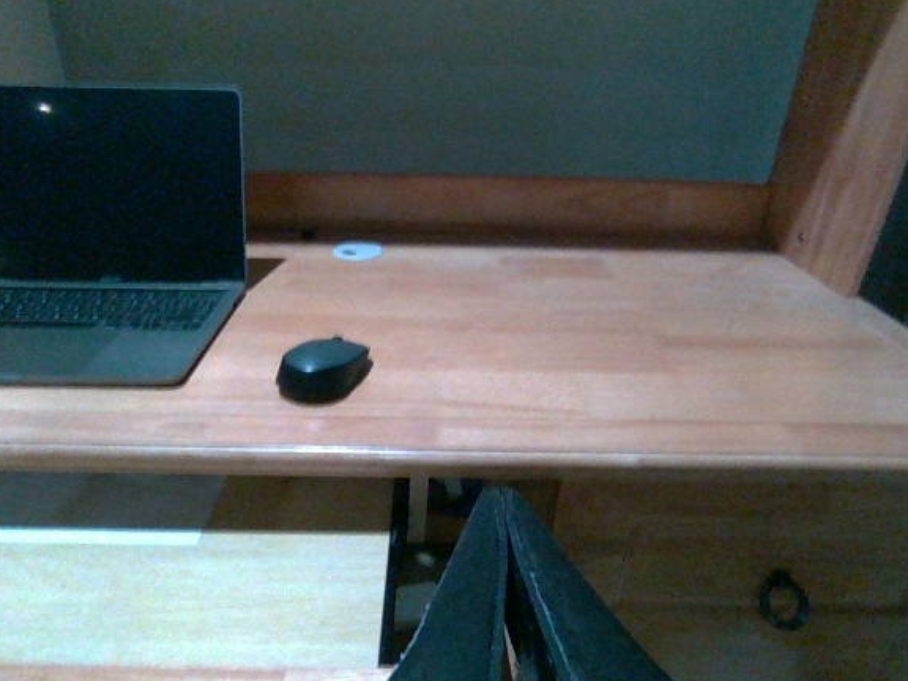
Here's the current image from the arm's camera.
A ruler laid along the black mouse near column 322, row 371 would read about 3.1 inches.
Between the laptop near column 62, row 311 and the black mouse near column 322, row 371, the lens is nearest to the black mouse.
